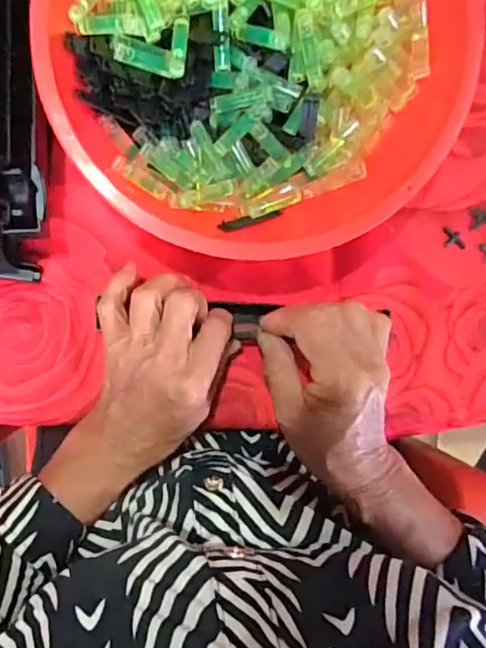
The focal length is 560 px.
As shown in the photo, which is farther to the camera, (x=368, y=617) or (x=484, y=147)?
(x=484, y=147)

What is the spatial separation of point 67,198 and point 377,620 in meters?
0.318

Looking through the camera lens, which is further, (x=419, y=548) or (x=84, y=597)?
(x=419, y=548)

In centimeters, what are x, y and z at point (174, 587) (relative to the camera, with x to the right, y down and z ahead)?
(-3.1, 11.8, 23.9)

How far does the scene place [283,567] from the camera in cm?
27.2

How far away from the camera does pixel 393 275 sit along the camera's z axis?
0.424 m

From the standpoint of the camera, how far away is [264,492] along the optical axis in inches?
13.97

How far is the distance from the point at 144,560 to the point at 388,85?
0.319 m

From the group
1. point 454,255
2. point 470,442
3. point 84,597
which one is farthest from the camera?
point 470,442

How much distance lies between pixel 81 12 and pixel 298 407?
27.1 cm

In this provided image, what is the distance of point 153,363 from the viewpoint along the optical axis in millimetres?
328

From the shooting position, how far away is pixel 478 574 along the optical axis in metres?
0.355

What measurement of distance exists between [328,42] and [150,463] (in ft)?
0.930

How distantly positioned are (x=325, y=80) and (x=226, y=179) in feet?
0.279

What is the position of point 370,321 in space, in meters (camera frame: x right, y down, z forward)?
(0.077, 0.001, 0.370)

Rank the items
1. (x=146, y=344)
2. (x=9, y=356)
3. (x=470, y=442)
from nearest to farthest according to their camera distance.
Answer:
1. (x=146, y=344)
2. (x=9, y=356)
3. (x=470, y=442)

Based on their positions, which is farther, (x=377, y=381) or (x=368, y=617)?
(x=377, y=381)

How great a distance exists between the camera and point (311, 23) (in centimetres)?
37.0

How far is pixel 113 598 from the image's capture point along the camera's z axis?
0.232 meters

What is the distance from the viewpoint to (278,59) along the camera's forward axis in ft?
1.256

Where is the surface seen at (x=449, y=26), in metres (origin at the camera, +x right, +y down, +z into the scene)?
(0.117, -0.171, 0.367)

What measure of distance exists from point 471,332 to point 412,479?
12.5cm

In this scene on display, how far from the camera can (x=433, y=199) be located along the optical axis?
431 mm
